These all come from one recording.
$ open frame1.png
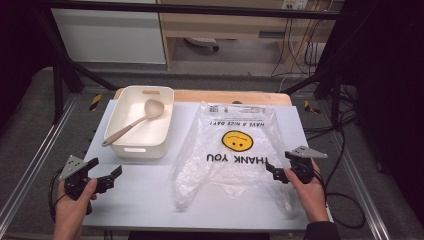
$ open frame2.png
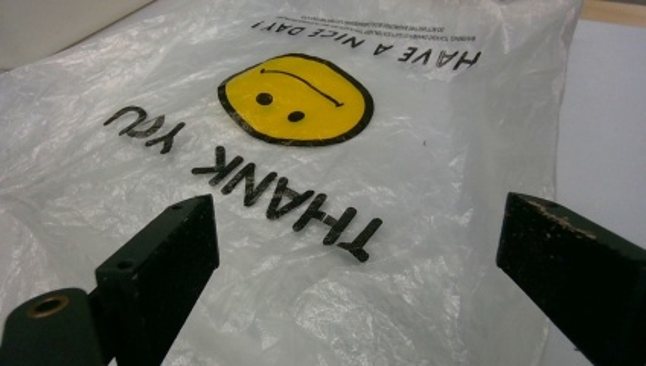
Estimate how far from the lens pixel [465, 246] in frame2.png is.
15.9 cm
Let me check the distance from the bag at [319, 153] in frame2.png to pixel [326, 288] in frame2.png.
8.6 cm
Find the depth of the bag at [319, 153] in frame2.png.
20.5 cm
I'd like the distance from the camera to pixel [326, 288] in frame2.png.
15.1 cm
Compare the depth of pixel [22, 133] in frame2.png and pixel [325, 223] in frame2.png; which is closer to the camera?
pixel [325, 223] in frame2.png
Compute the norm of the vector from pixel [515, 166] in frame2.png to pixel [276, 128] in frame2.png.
14.6 cm
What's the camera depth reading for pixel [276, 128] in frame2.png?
22.0 cm
